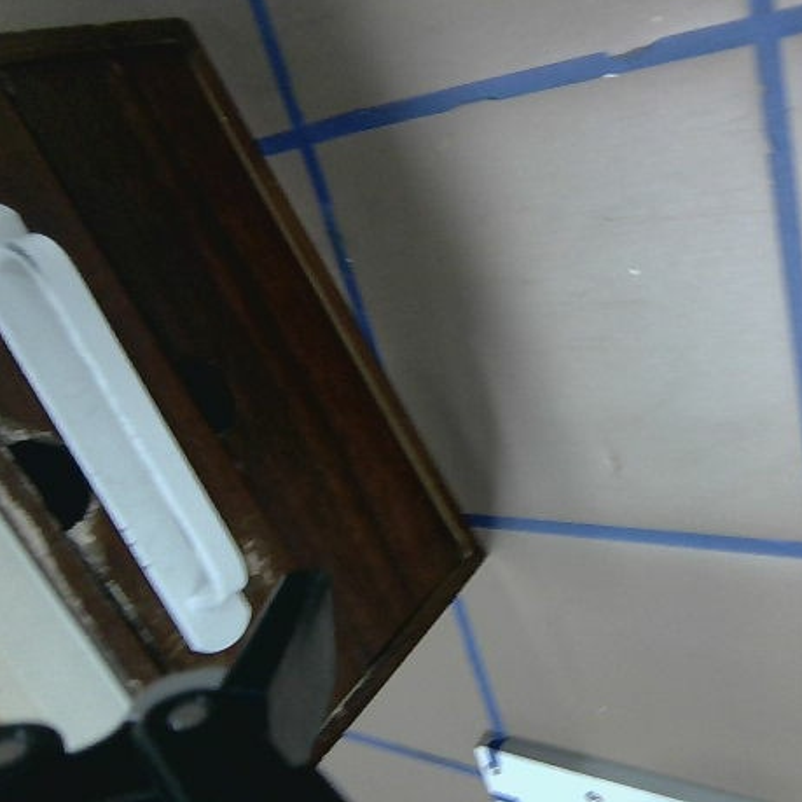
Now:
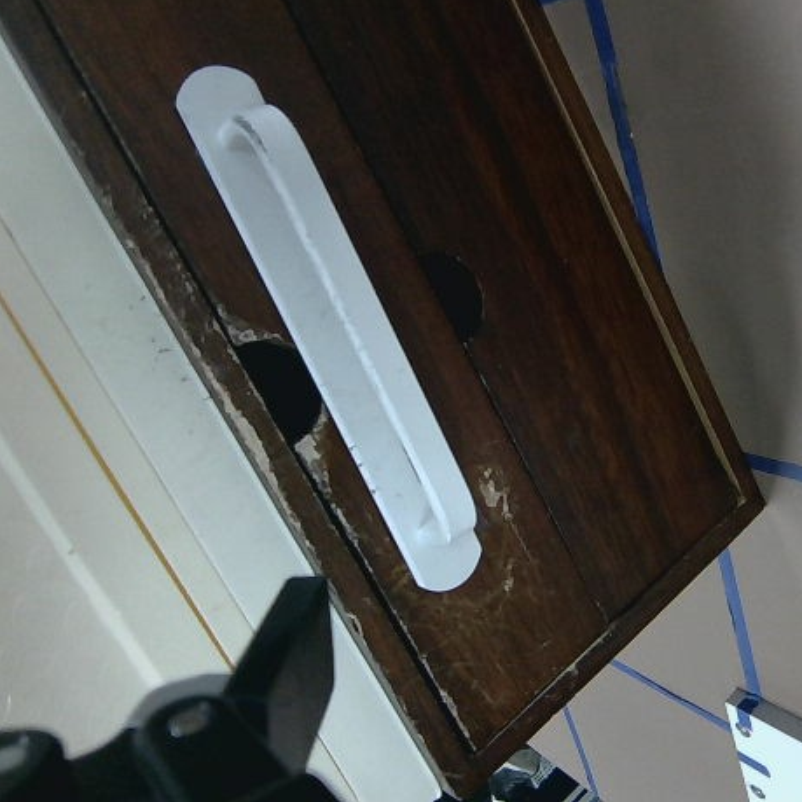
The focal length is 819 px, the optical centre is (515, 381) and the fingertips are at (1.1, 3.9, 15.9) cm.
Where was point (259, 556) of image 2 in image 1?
[38, 637]
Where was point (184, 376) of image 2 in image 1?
out of view
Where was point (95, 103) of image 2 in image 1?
out of view
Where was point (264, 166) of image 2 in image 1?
[38, 285]
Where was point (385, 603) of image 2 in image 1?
[163, 669]
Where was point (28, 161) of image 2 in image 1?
out of view
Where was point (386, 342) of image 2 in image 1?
[159, 430]
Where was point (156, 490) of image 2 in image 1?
out of view
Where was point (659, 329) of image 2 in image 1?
[384, 416]
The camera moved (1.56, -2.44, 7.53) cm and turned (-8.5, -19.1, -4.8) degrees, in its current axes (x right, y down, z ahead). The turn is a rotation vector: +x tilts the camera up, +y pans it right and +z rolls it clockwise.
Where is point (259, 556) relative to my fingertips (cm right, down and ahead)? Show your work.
Match in image 1: (38, 637)
Lens distortion: small
Without the rotation = (38, 637) rotated by (8.5, 19.1, 4.8) degrees = (351, 462)
Shift in y = 462 - 556 = -94 px
Pixels from centre = 462 - 381 = 81 px
Depth = (focal length * move down - pixels from centre * move ahead) / shift = (819 * (-2.44) - 81 * 7.53) / (-94) = (-1998.36 - 609.93) / (-94) = -2608.29 / (-94) = 27.7 cm
Right of the camera = (x - centre x) * depth / focal length = (259 - 515) * 27.7 / 819 = -8.7 cm
Down from the camera = (y - centre y) * depth / focal length = (556 - 381) * 27.7 / 819 = 5.9 cm
From the fingertips = (right, down, depth) - fingertips = (-8.7, 5.9, 27.7) - (1.1, 3.9, 15.9) = (-9.8, 2.0, 11.8) cm
Between the fingers? no
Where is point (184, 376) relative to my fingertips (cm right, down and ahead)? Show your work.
Match in image 1: out of view, so can't triangulate
Depth by eye ≈ 27.4 cm
Right of the camera = (x - centre x) * depth / focal length = (184 - 515) * 27.4 / 819 = -11.1 cm
Down from the camera = (y - centre y) * depth / focal length = (376 - 381) * 27.4 / 819 = -0.2 cm
From the fingertips = (right, down, depth) - fingertips = (-11.1, -0.2, 27.4) - (1.1, 3.9, 15.9) = (-12.2, -4.1, 11.5) cm
Between the fingers? no
